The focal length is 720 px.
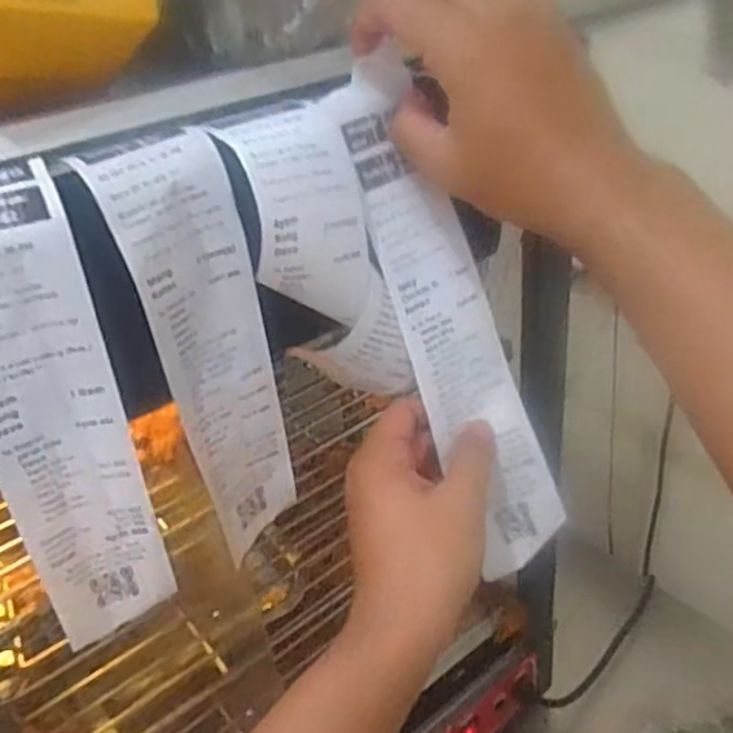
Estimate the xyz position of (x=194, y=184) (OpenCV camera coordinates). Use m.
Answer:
(-0.070, -0.074, 0.293)

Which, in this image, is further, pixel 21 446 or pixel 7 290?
pixel 21 446

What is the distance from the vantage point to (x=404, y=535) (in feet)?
1.06

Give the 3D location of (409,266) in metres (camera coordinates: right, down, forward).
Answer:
(0.021, -0.049, 0.350)

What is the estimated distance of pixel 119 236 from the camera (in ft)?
0.91

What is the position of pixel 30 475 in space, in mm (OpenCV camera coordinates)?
(-141, 46, 301)

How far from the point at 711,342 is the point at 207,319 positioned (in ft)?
0.67

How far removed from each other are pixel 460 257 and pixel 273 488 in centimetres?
16.5

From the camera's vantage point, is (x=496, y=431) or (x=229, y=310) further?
(x=496, y=431)

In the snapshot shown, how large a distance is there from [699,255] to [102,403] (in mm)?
235

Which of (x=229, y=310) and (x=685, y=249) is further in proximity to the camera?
(x=229, y=310)

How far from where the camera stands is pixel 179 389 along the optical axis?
324mm

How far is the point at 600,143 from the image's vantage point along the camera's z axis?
0.27 m

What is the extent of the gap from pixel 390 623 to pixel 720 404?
159mm

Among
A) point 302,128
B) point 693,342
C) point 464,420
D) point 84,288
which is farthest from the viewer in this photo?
point 464,420

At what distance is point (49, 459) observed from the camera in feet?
0.99

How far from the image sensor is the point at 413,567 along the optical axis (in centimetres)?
31.6

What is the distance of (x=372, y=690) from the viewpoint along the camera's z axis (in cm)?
28.9

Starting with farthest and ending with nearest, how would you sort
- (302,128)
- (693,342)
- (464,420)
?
(464,420) > (302,128) > (693,342)

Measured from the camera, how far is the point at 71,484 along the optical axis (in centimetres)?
31.4

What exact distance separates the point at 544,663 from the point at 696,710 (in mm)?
138

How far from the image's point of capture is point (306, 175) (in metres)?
0.30

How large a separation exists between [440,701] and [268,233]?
0.49m
